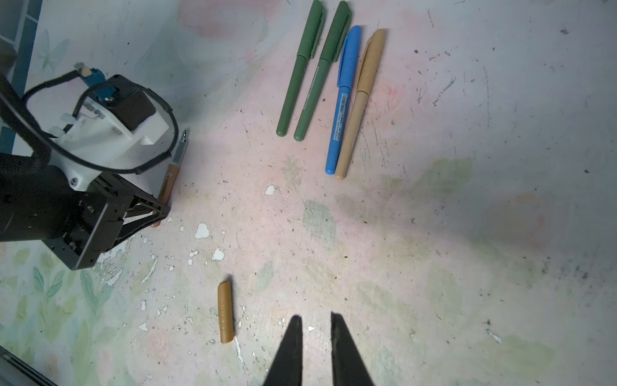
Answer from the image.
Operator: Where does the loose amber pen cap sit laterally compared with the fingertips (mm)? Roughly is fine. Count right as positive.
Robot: -92
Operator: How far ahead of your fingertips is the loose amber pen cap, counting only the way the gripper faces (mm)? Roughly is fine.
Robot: 96
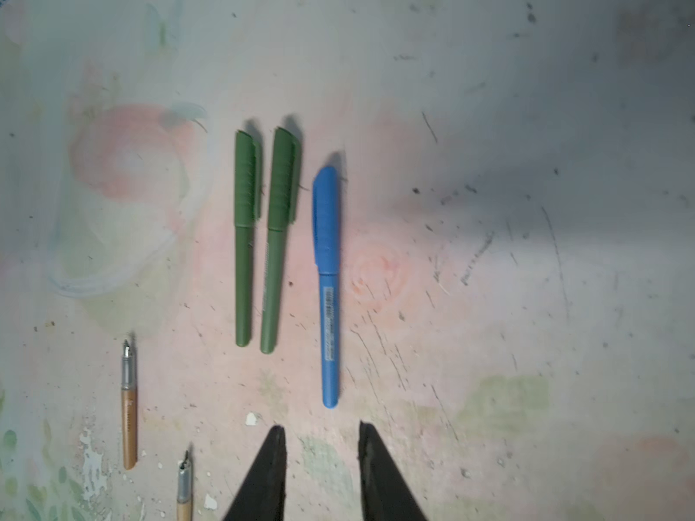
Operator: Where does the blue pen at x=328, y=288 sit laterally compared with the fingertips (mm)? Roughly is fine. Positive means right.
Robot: 8
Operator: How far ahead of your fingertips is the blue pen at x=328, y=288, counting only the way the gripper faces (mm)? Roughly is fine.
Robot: 92
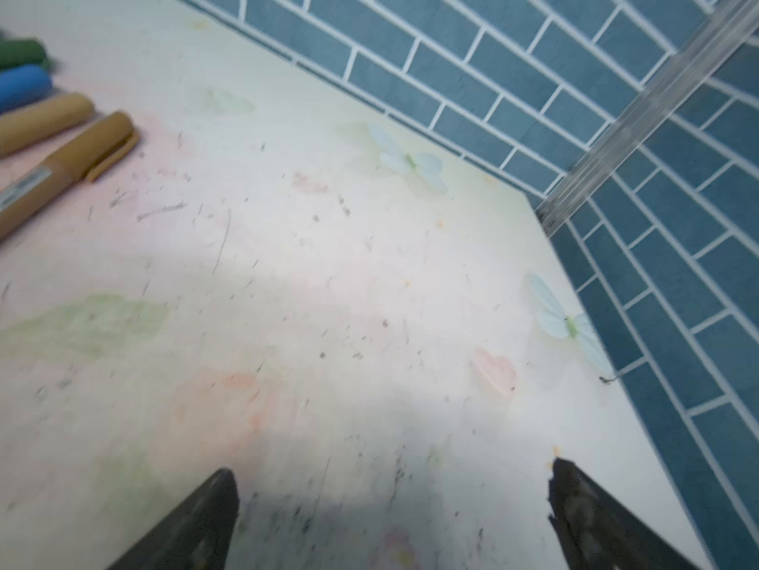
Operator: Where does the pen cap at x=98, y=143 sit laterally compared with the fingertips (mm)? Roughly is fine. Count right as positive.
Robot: -156
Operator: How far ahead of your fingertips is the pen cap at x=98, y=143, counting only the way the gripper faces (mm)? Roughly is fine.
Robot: 131
